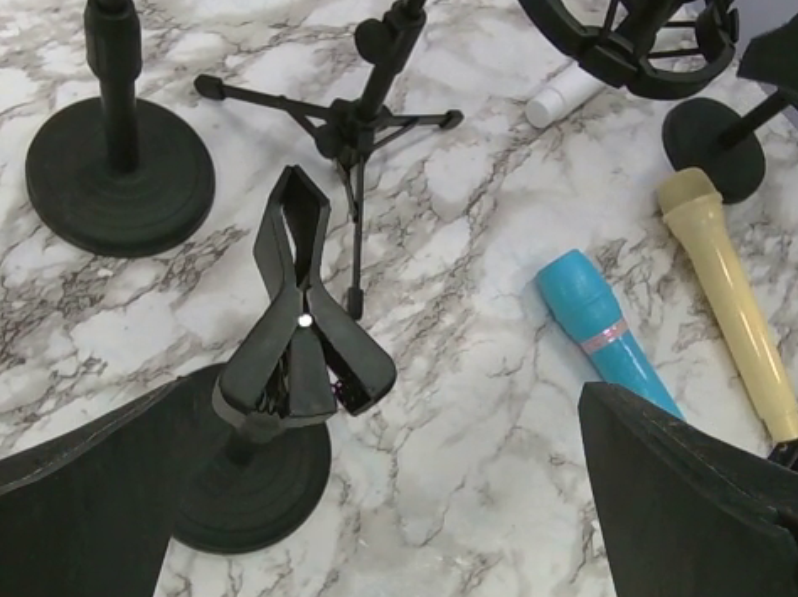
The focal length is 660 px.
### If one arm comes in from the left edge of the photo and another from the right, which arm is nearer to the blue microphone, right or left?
right

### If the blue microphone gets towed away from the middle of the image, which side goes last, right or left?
left

